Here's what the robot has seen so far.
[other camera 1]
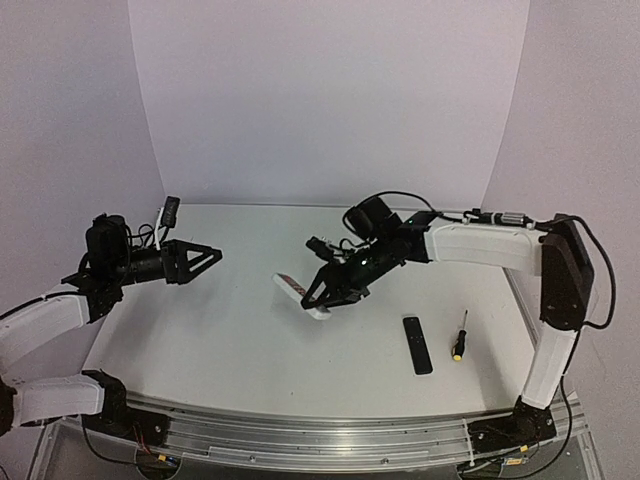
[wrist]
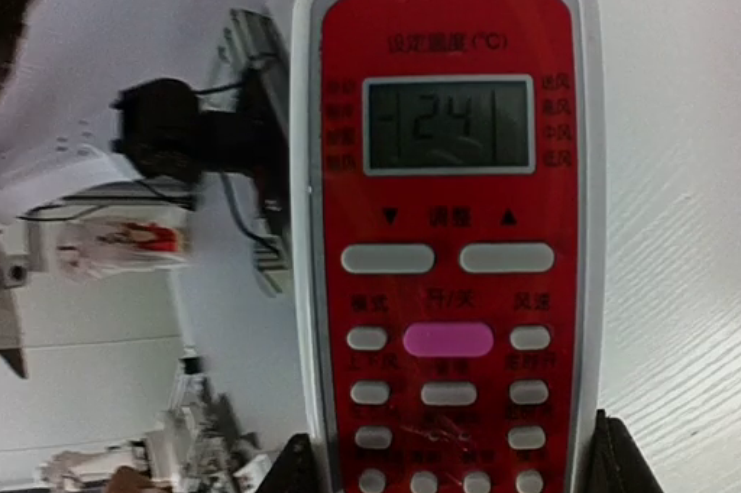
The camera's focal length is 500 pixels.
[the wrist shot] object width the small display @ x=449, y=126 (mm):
14
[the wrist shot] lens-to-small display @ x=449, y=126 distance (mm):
77
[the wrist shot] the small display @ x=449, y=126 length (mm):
25
